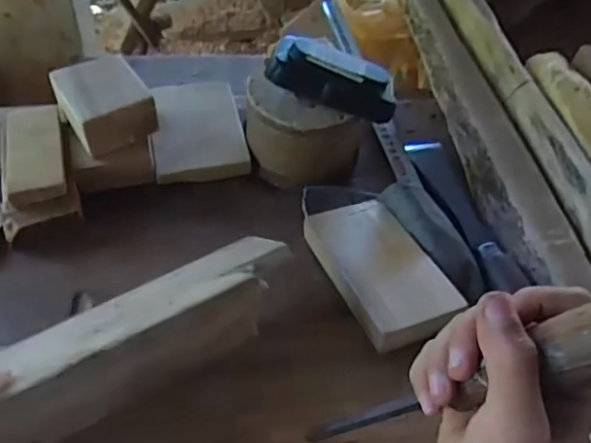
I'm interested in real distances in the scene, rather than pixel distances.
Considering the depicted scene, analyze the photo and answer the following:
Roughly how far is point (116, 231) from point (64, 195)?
4.9 centimetres

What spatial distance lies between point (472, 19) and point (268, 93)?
0.975ft

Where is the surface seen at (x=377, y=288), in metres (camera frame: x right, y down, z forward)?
(0.057, 0.047, 0.402)

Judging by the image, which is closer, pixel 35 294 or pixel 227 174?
pixel 35 294

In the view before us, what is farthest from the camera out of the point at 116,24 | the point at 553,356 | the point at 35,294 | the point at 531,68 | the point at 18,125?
the point at 116,24

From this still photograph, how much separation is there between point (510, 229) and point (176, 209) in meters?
0.28

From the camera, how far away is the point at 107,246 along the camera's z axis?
44.6 centimetres

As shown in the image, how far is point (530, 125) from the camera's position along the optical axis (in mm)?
543

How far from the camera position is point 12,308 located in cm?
41.0

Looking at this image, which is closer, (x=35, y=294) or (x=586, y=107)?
(x=35, y=294)

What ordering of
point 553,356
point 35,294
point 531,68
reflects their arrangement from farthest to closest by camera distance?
point 531,68
point 35,294
point 553,356

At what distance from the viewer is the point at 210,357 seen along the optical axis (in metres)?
0.31

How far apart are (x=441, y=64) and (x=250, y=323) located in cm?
40.5

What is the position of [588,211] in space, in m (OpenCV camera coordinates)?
(0.236, -0.008, 0.469)

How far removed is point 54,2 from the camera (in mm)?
694

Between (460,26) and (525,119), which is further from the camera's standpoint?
(460,26)

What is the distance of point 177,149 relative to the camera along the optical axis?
0.50 metres

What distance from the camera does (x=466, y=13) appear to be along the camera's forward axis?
25.34 inches

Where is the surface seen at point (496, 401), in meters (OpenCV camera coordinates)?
(0.075, 0.067, 0.215)

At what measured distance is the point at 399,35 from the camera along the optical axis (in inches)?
26.54

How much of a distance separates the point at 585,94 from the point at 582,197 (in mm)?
134

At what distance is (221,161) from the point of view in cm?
49.7

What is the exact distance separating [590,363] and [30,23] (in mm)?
736
